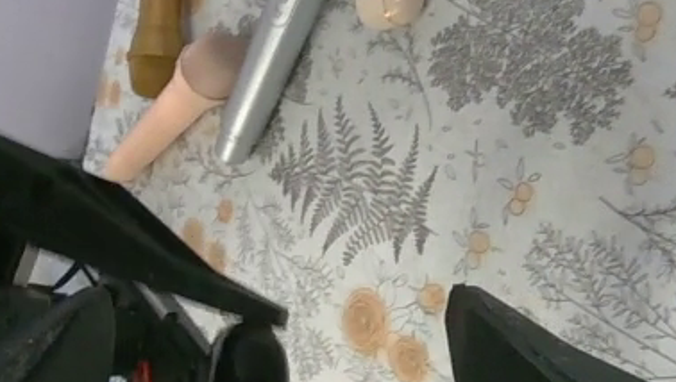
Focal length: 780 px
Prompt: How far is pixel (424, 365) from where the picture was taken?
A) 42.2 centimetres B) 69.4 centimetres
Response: A

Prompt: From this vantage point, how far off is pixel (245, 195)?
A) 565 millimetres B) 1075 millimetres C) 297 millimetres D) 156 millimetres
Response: A

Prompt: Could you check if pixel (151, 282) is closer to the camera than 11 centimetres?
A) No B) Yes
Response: A

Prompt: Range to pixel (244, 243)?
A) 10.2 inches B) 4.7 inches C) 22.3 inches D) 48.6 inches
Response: C

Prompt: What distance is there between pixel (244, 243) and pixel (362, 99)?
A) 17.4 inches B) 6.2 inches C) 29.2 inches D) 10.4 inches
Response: B

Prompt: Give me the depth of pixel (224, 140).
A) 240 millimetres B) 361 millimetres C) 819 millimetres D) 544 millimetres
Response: D

